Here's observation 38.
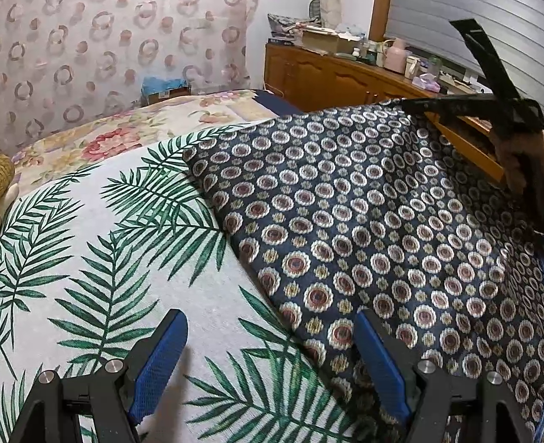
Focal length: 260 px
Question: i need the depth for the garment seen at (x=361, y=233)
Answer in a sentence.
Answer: It's about 15.8 cm away.

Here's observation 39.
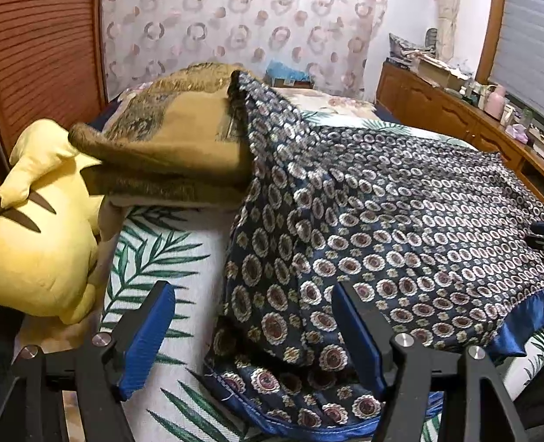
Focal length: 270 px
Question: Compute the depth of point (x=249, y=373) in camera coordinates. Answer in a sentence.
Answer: It's 11.2 cm away.

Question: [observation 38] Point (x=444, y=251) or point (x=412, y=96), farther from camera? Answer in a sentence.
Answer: Point (x=412, y=96) lies farther out.

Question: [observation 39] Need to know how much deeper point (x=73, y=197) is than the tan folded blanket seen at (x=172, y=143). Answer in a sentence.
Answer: That's about 18.8 cm.

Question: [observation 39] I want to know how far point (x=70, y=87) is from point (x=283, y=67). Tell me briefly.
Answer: About 152.1 cm.

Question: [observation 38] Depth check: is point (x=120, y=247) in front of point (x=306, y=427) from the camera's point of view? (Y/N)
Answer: N

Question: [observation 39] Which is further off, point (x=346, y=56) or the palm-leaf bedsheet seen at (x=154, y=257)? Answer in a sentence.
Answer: Point (x=346, y=56) is the more distant one.

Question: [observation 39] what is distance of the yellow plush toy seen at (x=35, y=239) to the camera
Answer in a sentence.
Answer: The camera is 26.2 cm from the yellow plush toy seen at (x=35, y=239).

